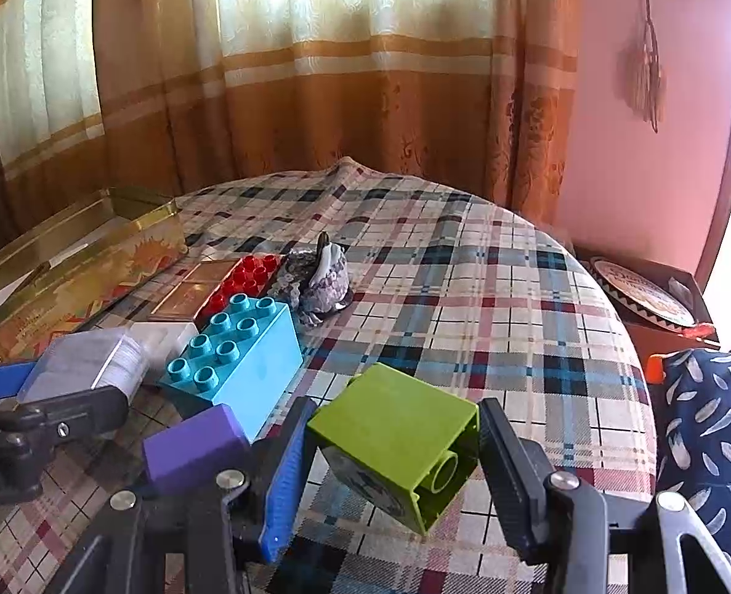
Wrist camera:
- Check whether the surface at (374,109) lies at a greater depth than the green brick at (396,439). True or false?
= True
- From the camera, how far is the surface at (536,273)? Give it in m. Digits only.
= 0.23
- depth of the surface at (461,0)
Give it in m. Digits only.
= 0.49
